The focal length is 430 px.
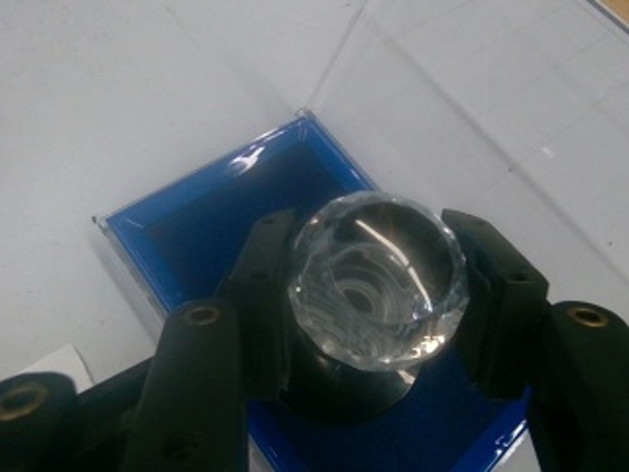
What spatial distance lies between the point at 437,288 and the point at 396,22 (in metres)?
0.185

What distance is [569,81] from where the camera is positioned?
0.732ft

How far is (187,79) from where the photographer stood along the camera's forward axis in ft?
0.614

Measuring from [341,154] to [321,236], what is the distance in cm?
7.8

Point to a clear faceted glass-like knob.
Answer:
[376,284]

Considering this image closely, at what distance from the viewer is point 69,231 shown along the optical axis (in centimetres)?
15.3

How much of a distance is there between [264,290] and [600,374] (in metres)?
0.053

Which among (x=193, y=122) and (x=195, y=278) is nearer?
(x=195, y=278)

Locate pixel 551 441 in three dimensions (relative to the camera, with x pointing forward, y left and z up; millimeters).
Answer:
(65, -37, -32)

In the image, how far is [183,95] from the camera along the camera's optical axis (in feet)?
0.602

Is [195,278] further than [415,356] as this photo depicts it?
Yes

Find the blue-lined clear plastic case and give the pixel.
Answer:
(203,223)

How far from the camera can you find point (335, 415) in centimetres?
10.6

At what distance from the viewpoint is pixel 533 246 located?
6.93 inches

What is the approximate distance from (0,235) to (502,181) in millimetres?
196

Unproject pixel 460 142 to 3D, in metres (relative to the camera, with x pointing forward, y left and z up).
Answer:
(0.194, -0.068, 0.043)

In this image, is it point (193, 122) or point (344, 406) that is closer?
point (344, 406)

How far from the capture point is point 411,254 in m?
0.089

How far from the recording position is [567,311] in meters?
0.069
